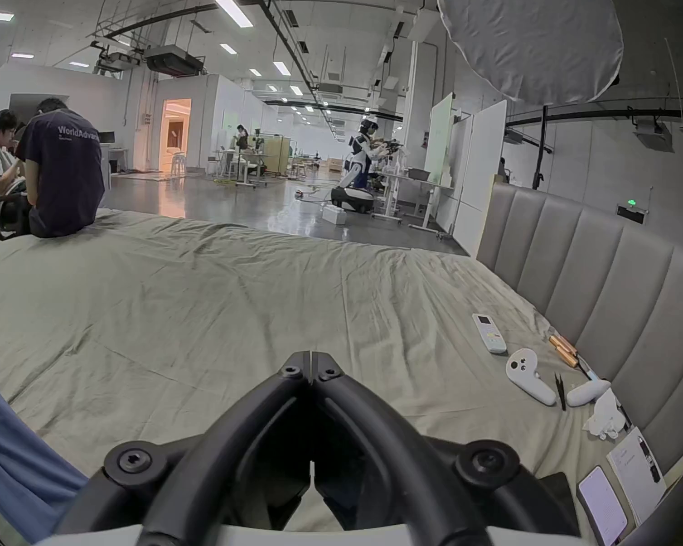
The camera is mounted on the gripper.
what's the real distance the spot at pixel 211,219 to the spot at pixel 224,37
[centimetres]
They're about 611.2 cm apart.
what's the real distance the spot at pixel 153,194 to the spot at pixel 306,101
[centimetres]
They're about 517.8 cm apart.
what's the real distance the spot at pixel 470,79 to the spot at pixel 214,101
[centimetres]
They're about 678.4 cm apart.
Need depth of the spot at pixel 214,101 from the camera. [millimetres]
I'd say 5162 mm.
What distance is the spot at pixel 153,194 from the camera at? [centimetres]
Roughly 361.4 cm from the viewpoint.
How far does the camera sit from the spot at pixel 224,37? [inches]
About 174.4 in from the camera.
